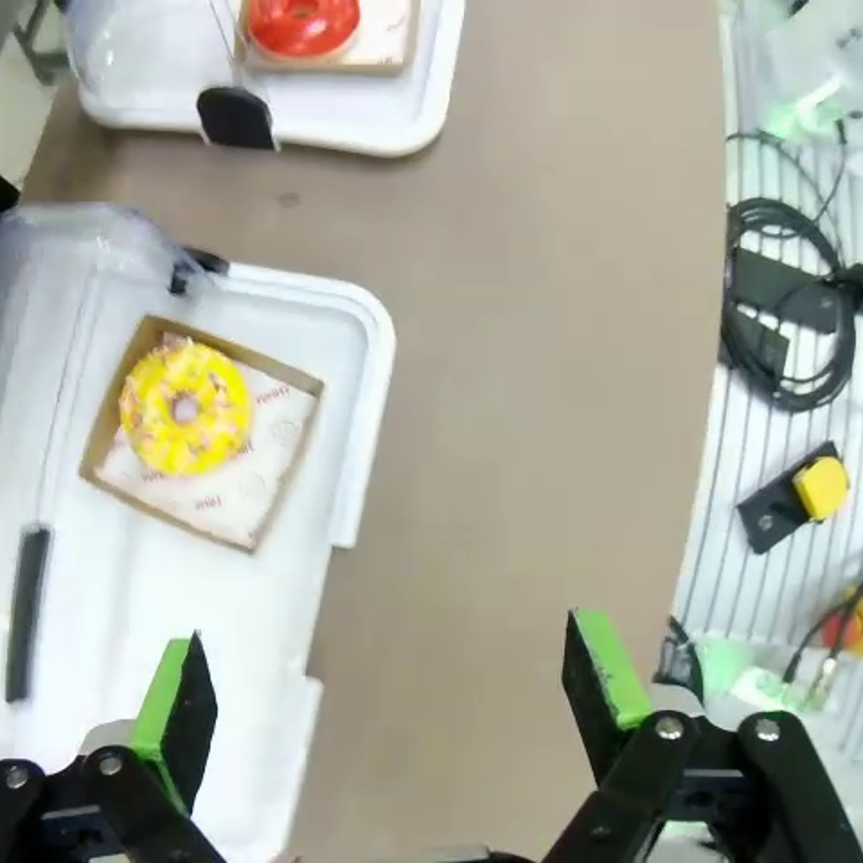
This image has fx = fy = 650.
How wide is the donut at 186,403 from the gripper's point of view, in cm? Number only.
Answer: 9.0
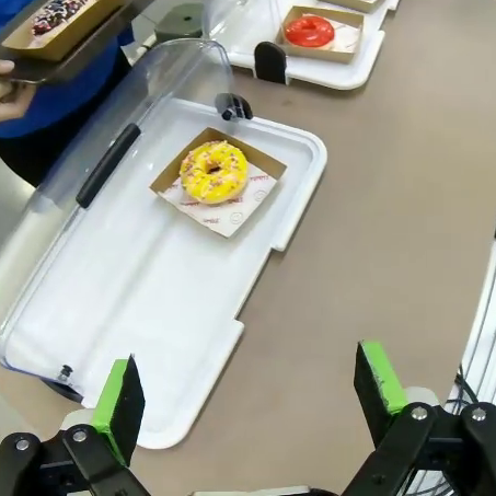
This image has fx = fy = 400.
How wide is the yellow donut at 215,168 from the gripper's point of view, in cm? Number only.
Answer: 9.1
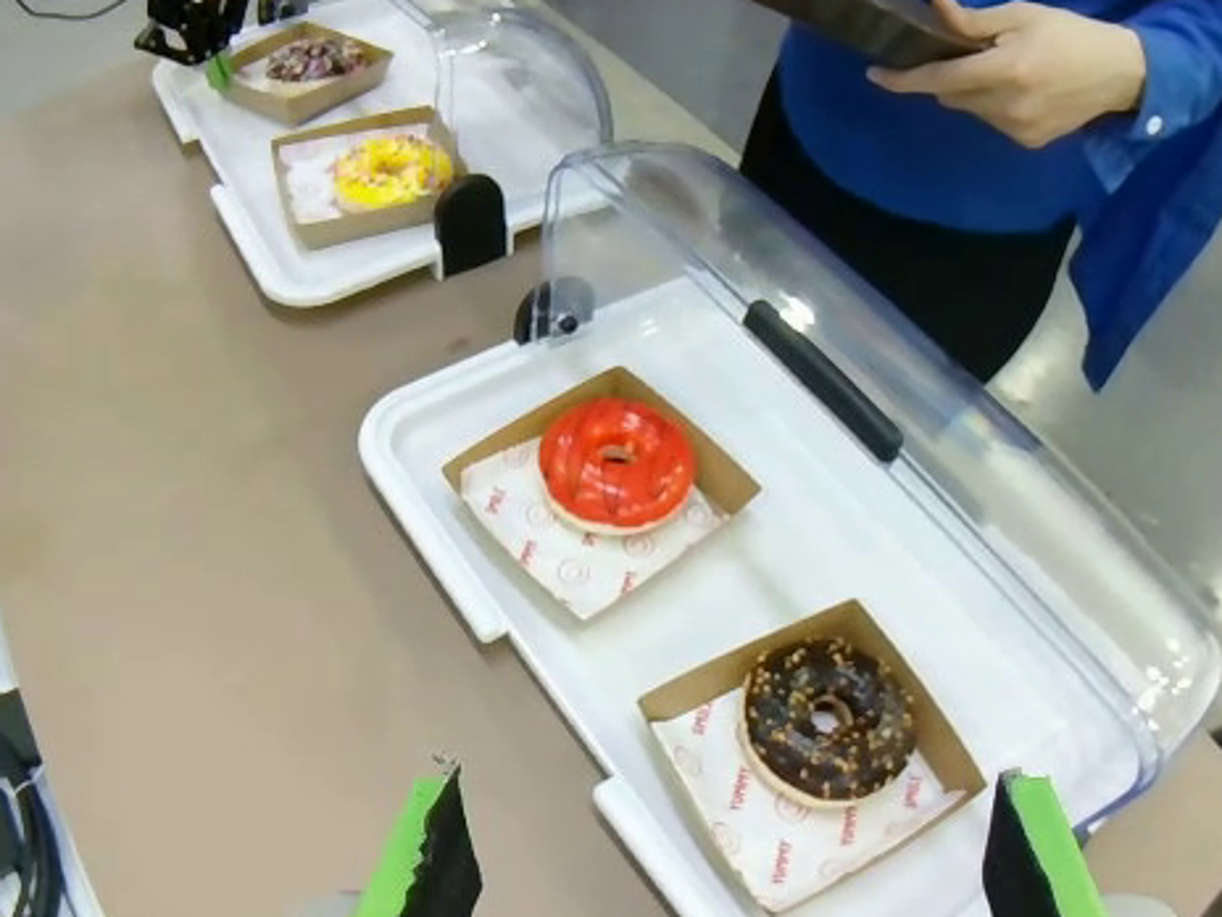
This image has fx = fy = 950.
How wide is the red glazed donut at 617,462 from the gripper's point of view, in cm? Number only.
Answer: 8.9
